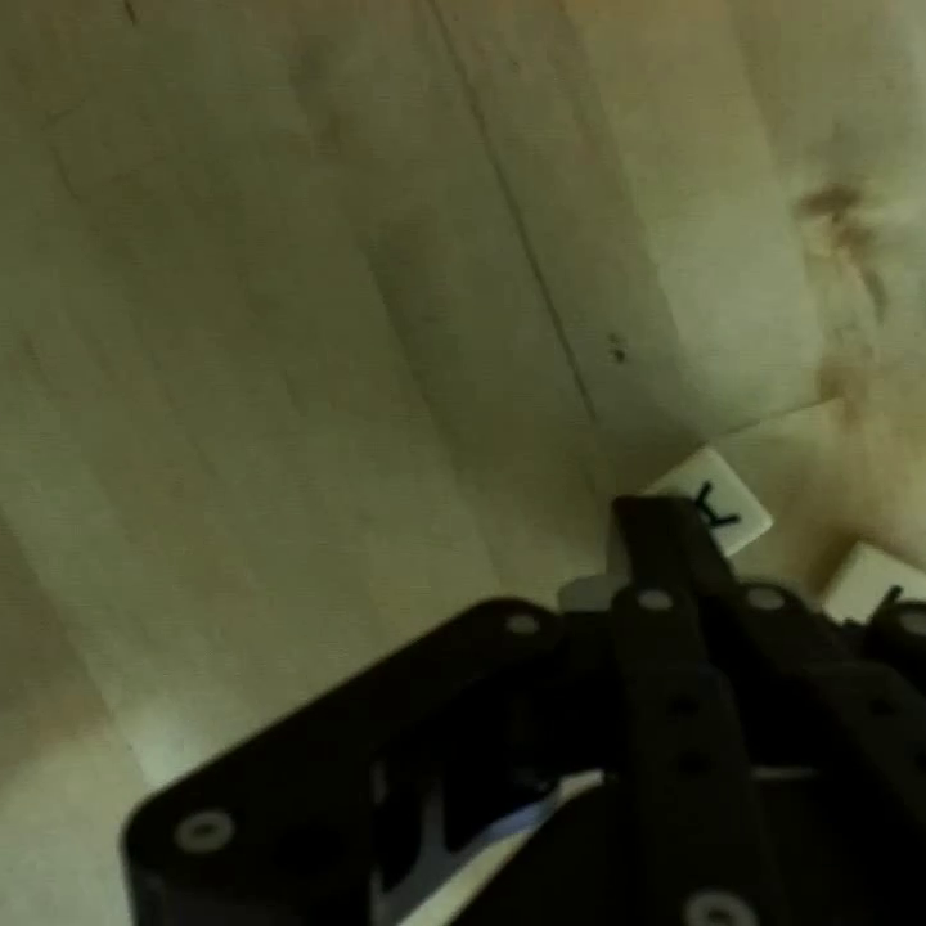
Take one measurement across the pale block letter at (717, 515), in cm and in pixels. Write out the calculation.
Real size: about 1.9 cm
Endpoints: (674, 467), (745, 547)
Size in the image = sqrt((745 - 674)^2 + (547 - 467)^2) = 107 px
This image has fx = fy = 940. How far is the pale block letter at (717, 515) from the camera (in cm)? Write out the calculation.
Distance from the camera = focal length * real size / size in the image = 940 * 1.9 / 107 = 16.7 cm
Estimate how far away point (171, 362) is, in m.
0.179
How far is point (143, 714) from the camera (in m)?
0.206
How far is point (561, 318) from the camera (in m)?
0.166
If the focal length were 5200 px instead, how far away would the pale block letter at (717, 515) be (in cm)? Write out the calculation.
Distance from the camera = focal length * real size / size in the image = 5200 * 1.9 / 107 = 92.3 cm
